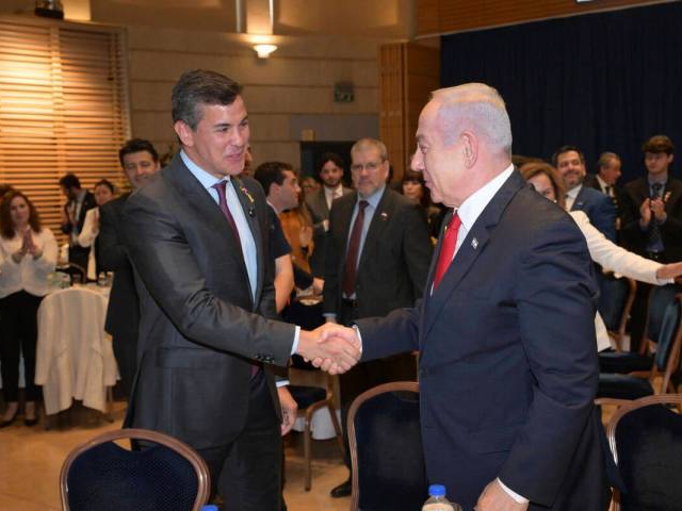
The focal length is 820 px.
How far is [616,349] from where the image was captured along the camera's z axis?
5.77 meters

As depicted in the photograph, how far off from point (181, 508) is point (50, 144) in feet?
30.6

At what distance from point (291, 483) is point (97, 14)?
747 cm

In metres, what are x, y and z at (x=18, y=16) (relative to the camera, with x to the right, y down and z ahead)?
(-3.93, -2.92, 10.10)

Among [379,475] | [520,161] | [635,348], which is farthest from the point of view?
[635,348]

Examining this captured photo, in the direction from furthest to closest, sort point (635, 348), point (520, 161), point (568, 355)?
point (635, 348) > point (520, 161) > point (568, 355)

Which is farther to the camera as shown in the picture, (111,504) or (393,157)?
(393,157)

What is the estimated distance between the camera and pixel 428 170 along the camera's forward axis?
2000 millimetres

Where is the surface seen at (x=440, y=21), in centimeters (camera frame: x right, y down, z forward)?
(154, -362, 1274)

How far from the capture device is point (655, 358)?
4.57m

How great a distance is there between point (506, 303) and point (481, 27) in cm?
1133

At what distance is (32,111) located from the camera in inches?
411

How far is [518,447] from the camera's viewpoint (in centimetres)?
181

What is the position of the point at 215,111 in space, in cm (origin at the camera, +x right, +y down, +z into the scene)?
(-37, -43, 245)

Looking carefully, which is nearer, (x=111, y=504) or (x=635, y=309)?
(x=111, y=504)

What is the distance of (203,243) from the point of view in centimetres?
242

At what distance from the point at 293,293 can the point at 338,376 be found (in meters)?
0.63

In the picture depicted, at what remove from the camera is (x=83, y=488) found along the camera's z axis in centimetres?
219

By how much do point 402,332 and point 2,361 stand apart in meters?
4.68

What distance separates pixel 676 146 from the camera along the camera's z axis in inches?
441

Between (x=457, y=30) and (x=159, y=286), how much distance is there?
11.1 m

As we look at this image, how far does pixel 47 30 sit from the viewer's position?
10.5 metres

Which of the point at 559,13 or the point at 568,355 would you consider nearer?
the point at 568,355
